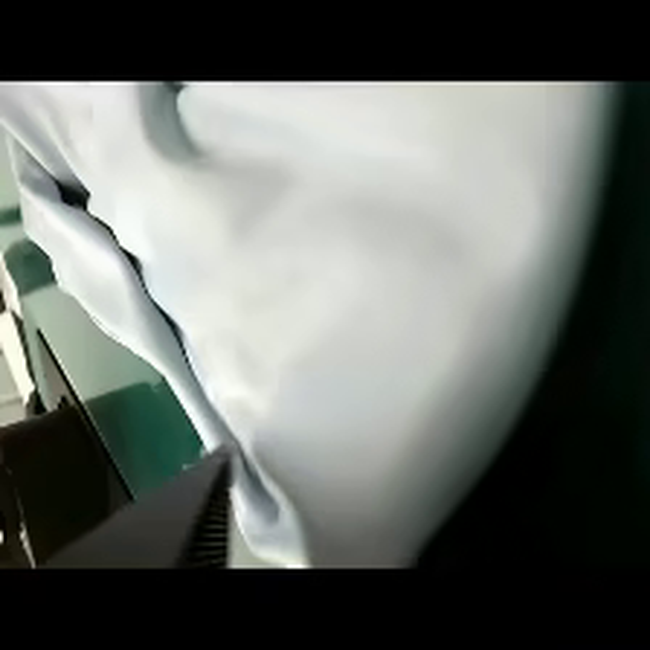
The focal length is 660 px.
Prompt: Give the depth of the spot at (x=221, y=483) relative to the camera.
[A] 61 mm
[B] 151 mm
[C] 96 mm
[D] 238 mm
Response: [B] 151 mm

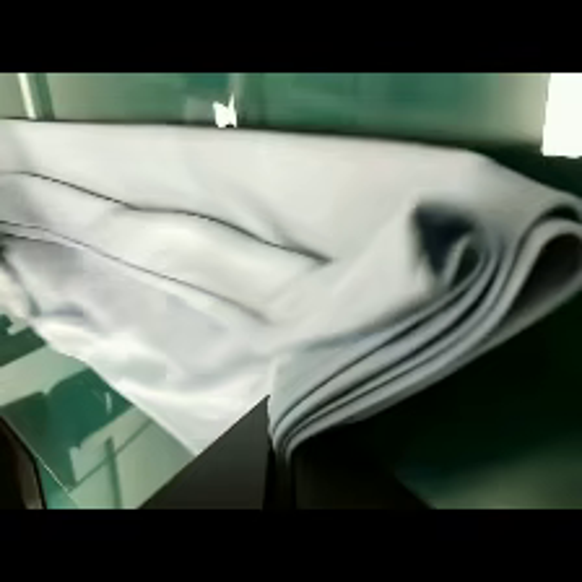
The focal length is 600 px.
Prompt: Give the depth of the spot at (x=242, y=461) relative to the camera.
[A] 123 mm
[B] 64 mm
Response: [A] 123 mm

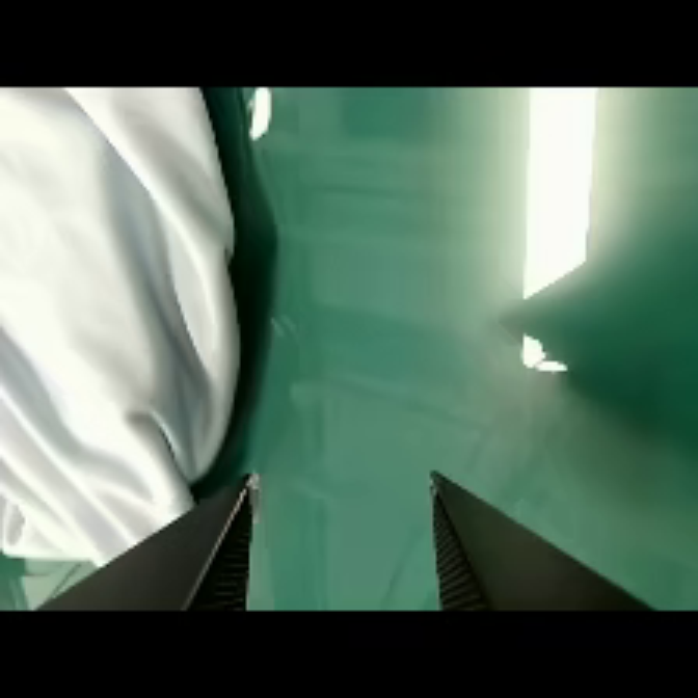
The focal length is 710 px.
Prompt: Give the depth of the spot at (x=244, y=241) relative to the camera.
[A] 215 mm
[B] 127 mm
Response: [A] 215 mm

